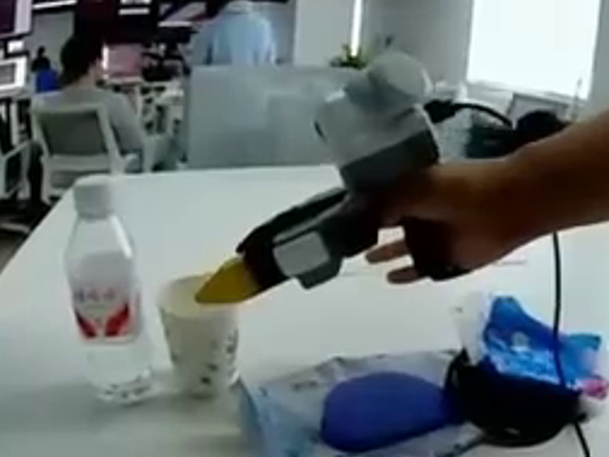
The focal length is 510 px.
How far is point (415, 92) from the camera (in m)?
0.282
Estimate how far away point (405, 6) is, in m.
5.414
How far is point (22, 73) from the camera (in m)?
2.540
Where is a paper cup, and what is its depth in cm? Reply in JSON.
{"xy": [200, 330], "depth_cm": 35.7}
